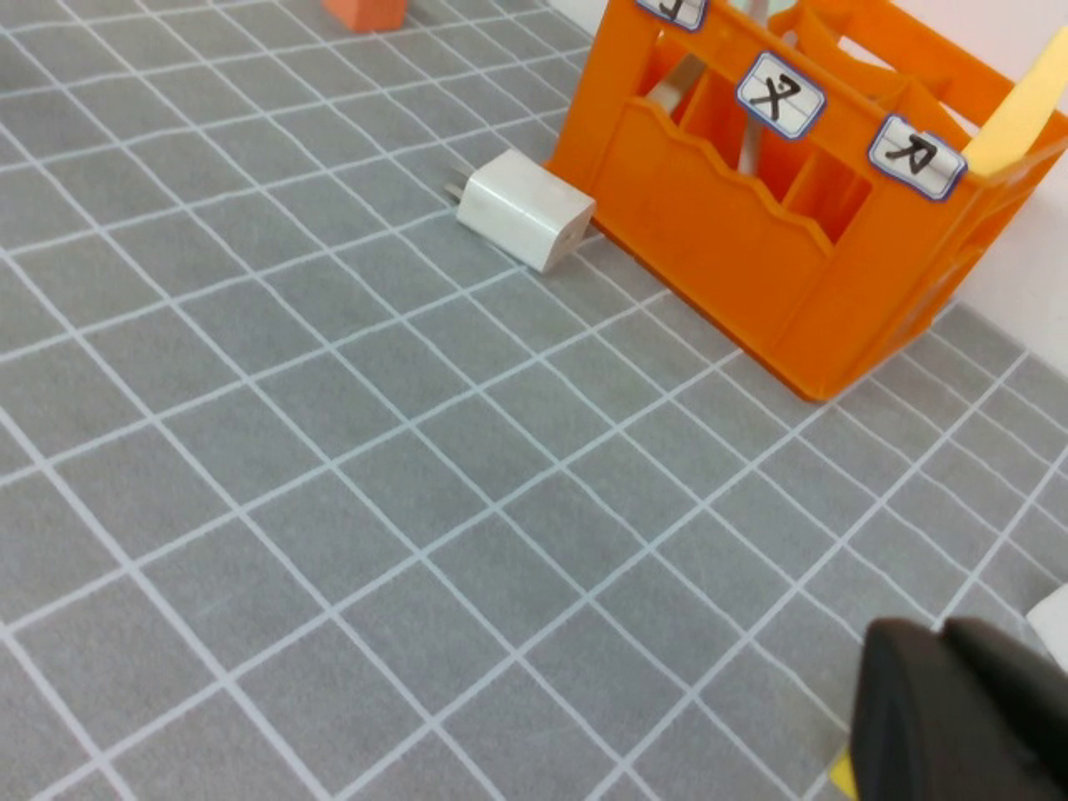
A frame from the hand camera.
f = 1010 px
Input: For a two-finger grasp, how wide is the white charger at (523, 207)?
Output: about 4.3 centimetres
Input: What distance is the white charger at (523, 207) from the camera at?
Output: about 47.3 centimetres
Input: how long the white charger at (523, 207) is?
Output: about 6.2 centimetres
